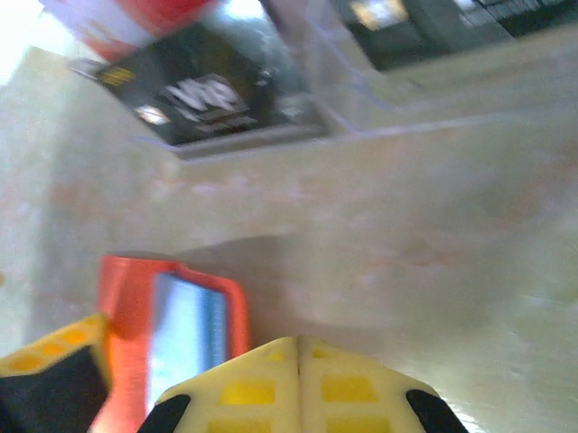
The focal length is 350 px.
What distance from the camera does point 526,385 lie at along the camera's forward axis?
93mm

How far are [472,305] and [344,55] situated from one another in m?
0.095

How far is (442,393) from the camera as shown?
0.105m

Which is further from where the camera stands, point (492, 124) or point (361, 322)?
point (361, 322)

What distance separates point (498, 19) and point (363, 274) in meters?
0.082

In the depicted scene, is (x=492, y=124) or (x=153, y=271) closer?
(x=492, y=124)

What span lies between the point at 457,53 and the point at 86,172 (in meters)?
0.234

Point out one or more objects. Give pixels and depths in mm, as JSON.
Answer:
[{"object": "holder", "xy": [135, 289], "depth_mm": 191}]

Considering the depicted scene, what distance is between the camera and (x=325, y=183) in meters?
0.131

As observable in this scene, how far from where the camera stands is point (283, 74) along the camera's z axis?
109 mm

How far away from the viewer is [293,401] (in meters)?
0.062

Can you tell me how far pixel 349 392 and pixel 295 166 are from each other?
0.089 meters

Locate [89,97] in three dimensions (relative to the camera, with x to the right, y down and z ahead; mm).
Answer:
(-139, -82, 240)

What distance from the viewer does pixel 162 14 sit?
0.386ft

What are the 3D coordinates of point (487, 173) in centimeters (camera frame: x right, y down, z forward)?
(5.6, -1.3, 10.0)

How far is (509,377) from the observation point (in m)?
0.096

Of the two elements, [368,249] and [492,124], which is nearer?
[492,124]

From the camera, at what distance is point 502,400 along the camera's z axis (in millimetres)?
96
